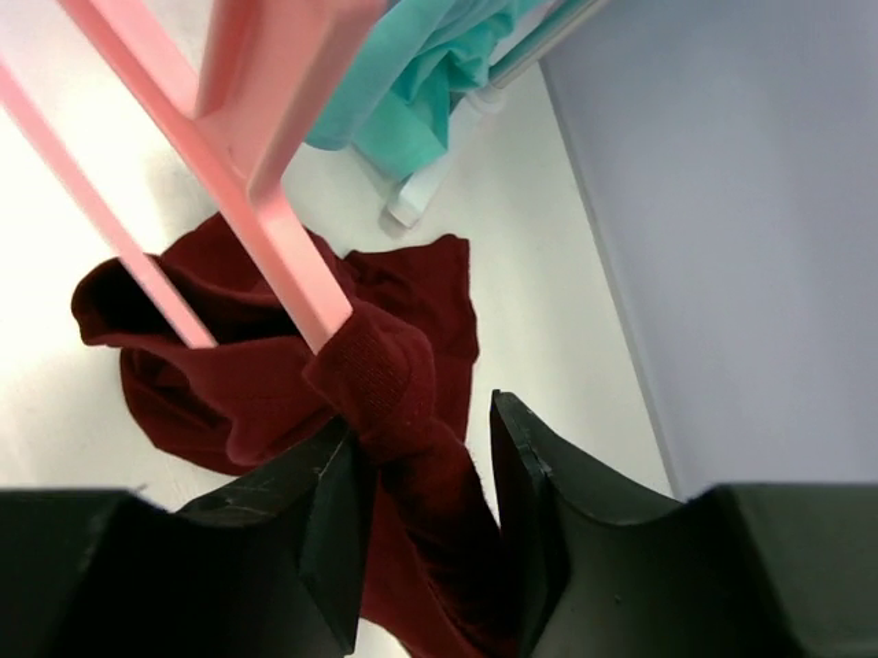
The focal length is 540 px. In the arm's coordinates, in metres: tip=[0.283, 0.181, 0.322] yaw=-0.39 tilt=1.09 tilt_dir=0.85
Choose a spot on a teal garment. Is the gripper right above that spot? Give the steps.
Teal garment: at (425, 69)
Where the gripper would land: (220, 402)
Gap right in the image ≈ 0.151 m
Gap up in the image ≈ 0.300 m
Image right, in the arm's axes = (cos(yaw), sin(yaw)) = (cos(-0.39), sin(-0.39)) = (0.925, -0.380)
Image up, in the arm's axes = (-sin(yaw), cos(yaw)) = (0.380, 0.925)
Move = gap right · image right + gap up · image up = 0.151 · (0.925, -0.380) + 0.300 · (0.380, 0.925) = (0.254, 0.220) m
New position = tip + move = (0.283, 0.181) + (0.254, 0.220) = (0.537, 0.401) m
Length of the move = √(0.254² + 0.220²) = 0.336 m
Lined up (within 0.02 m)? 0.336 ≥ 0.02, so no
